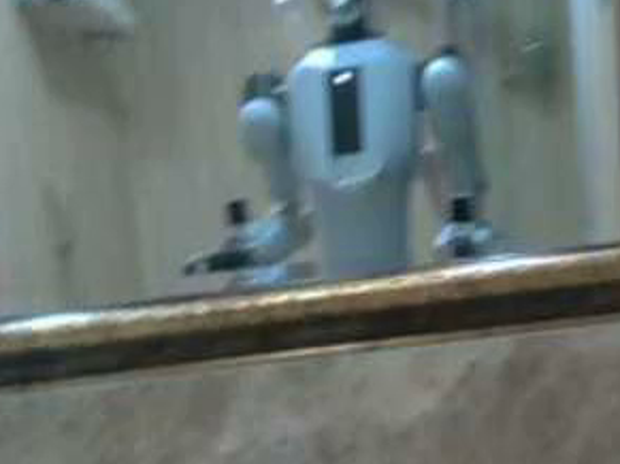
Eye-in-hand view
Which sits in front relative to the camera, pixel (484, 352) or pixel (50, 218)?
Pixel (484, 352)
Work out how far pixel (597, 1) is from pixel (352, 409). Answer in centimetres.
186 centimeters
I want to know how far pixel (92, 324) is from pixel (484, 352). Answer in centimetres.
37 centimeters
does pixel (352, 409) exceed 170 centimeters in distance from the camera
No
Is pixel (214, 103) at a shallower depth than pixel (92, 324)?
No
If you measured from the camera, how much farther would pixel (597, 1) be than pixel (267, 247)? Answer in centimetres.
67 centimeters
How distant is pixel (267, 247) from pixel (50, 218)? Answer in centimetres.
144 centimeters
